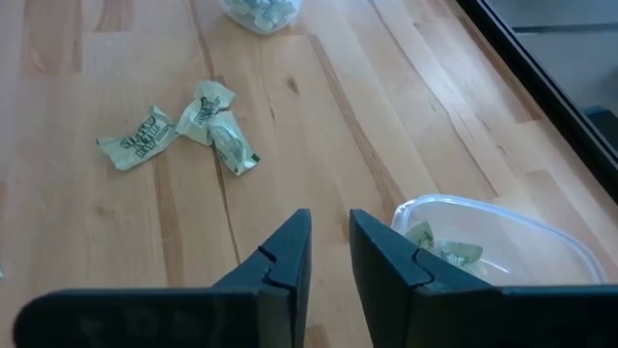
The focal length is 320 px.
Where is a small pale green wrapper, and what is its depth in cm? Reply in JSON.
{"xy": [131, 149], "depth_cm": 22.4}
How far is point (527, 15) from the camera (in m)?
2.17
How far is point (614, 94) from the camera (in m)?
1.89
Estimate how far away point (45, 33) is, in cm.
26.7
